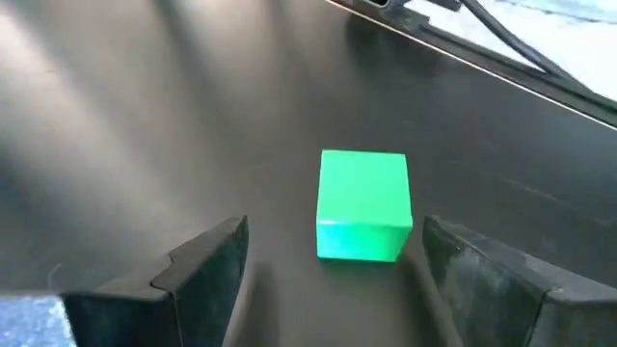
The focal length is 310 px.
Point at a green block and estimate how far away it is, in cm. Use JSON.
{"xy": [362, 204], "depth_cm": 9.8}
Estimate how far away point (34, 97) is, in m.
0.18
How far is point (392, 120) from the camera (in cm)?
16.5
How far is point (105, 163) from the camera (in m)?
0.15
